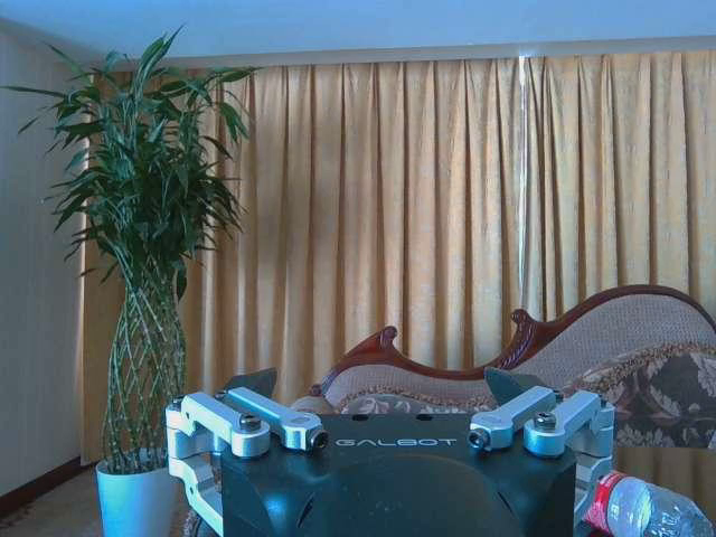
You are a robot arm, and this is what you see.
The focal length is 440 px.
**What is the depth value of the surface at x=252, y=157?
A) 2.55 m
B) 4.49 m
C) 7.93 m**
A

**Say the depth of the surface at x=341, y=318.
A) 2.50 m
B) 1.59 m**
A

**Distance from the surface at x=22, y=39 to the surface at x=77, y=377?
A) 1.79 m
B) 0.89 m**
A

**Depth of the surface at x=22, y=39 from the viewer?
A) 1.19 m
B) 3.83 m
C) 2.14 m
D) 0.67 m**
C

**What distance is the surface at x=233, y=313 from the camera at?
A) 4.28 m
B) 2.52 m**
B

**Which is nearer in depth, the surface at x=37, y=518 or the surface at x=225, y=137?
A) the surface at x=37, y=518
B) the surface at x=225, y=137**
A

